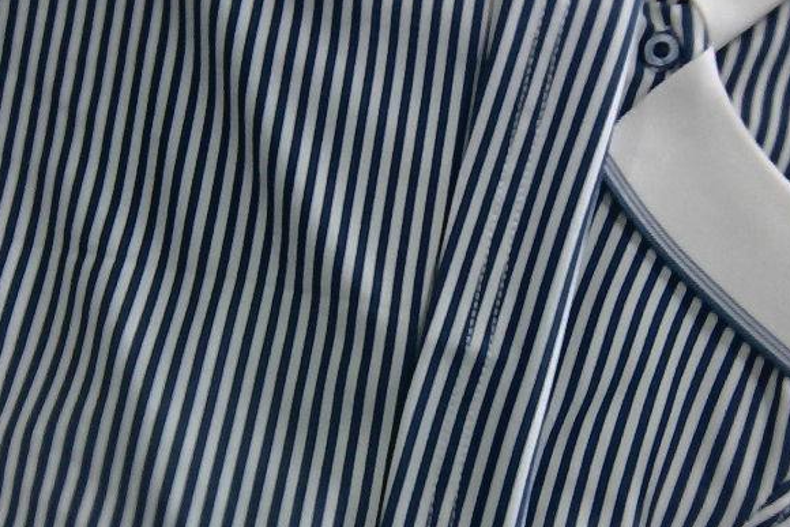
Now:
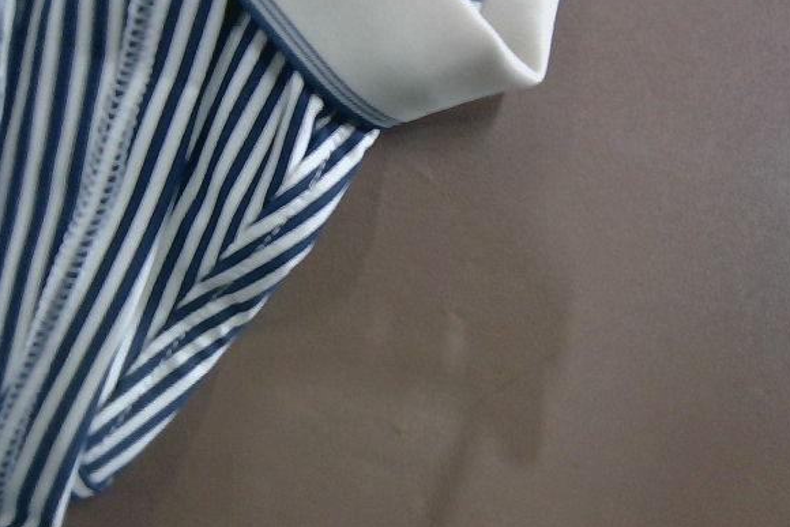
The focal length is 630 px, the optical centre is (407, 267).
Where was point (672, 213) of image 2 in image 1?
out of view
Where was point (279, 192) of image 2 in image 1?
[787, 478]
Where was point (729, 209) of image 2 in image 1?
out of view
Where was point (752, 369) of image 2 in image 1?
out of view
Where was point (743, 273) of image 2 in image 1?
out of view
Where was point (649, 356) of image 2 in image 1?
out of view
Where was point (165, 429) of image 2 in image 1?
out of view
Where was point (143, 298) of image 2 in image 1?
out of view
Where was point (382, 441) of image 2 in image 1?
out of view
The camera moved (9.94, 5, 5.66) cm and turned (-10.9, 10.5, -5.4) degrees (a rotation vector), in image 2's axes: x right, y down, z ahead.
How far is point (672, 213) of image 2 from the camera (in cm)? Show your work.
Match in image 1: out of view, so can't triangulate
Depth by eye ≈ 18.2 cm
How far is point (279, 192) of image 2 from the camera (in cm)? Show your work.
Match in image 1: (787, 478)
Lens distortion: small
With the camera's turn undone = (787, 478) rotated by (10.9, -10.5, 5.4) degrees = (618, 365)
Shift in x = 618 - 279 = 339 px
Pixels from centre = 618 - 407 = 211 px
Depth = (focal length × move right - pixels from centre × move ahead) / shift = (630 × 9.94 - 211 × 5.66) / 339 = (6262.2 - 1194.26) / 339 = 5067.94 / 339 = 14.9 cm
